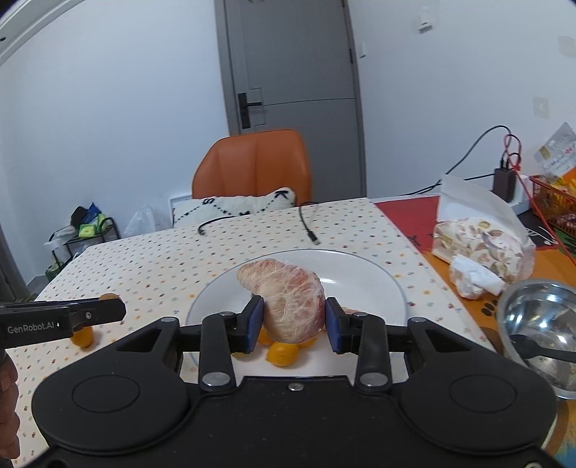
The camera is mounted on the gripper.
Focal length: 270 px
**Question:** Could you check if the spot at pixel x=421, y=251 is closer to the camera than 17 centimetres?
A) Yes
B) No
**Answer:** B)

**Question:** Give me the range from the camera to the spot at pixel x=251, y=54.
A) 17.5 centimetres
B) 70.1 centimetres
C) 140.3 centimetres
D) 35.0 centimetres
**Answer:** C)

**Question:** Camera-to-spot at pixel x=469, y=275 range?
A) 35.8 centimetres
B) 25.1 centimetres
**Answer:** B)

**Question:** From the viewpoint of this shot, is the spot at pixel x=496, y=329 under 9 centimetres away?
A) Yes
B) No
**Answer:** B)

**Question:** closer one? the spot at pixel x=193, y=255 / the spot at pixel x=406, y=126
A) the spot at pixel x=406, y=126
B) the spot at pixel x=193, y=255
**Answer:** B)

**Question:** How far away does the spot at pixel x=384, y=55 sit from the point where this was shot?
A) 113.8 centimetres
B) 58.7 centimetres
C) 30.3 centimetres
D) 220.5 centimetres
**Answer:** A)

